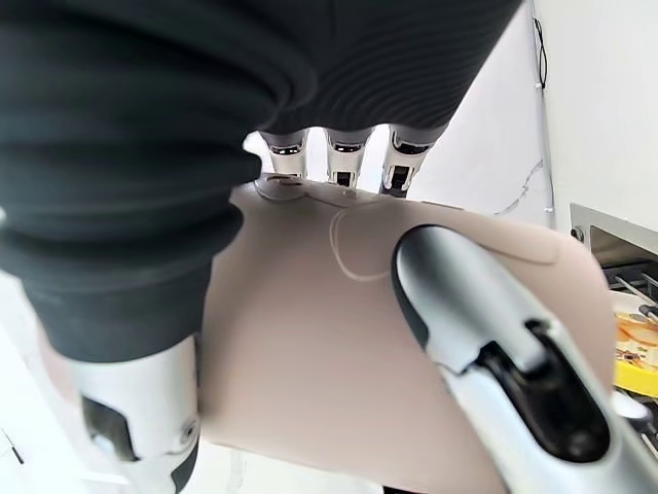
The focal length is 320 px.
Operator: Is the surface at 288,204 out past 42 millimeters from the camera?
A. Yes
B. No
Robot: A.
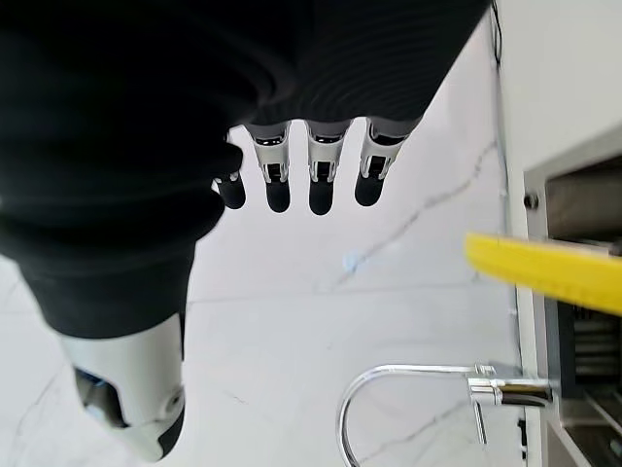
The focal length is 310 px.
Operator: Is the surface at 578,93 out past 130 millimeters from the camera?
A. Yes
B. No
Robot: A.
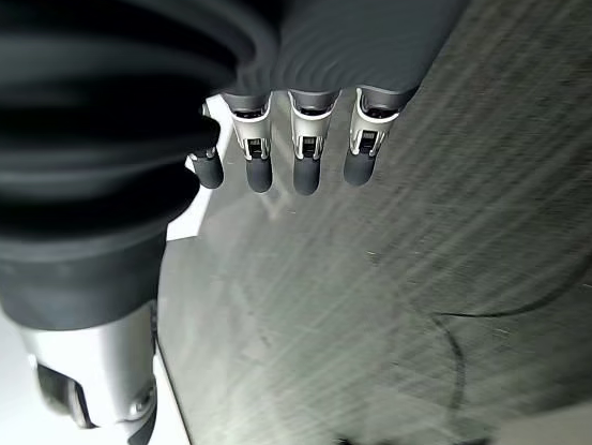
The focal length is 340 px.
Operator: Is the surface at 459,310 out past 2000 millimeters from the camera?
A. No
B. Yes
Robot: A.
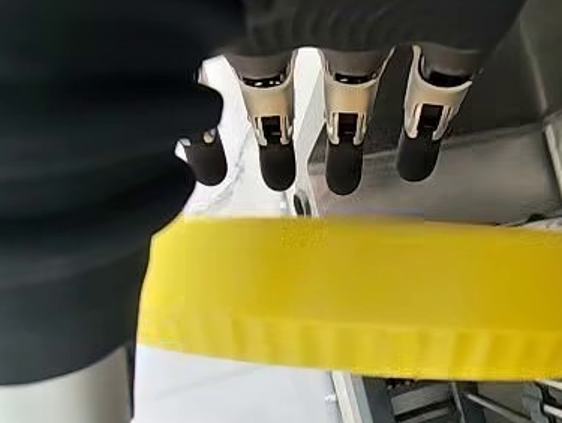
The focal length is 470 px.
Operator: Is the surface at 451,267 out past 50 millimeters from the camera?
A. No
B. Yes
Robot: B.
